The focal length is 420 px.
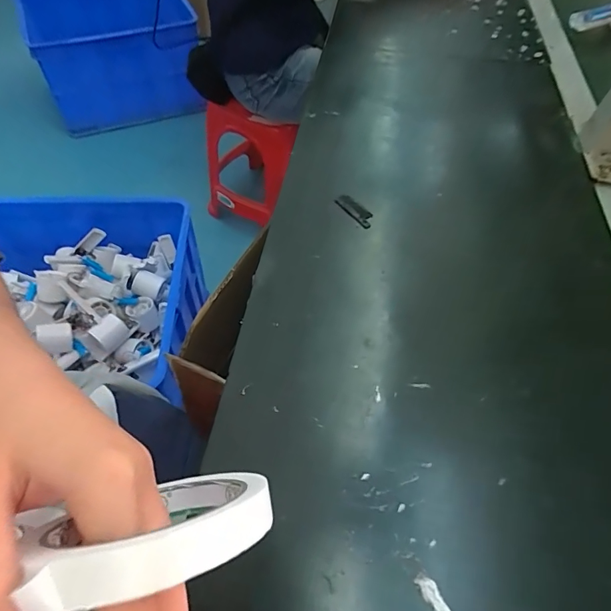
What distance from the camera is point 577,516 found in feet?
0.82

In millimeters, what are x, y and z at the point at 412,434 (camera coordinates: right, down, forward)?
(70, 84, 275)

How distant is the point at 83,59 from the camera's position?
157.1 cm

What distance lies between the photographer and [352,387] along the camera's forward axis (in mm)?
293

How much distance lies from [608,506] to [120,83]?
1.92 m

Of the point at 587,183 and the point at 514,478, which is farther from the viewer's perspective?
the point at 587,183

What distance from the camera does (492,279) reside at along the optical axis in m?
0.36

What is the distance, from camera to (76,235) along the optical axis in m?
1.10

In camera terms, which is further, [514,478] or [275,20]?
[275,20]

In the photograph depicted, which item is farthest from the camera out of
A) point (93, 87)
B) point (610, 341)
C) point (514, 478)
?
point (93, 87)

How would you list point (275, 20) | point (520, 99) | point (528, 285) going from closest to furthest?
point (528, 285), point (520, 99), point (275, 20)

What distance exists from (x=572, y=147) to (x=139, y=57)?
5.208 feet

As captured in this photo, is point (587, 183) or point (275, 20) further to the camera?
point (275, 20)

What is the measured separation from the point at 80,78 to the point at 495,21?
1.57 metres

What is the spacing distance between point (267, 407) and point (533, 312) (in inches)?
8.85

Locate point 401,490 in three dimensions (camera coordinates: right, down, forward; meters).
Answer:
(0.058, 0.112, 0.255)

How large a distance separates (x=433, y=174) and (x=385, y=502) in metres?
0.31

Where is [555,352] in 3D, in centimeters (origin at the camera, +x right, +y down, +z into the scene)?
(18.5, 3.5, 31.2)

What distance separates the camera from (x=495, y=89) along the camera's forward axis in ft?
1.76

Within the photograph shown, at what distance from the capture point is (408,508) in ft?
0.82

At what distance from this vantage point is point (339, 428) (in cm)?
27.7

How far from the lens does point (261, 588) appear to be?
0.23m

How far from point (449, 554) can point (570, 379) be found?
0.15 m
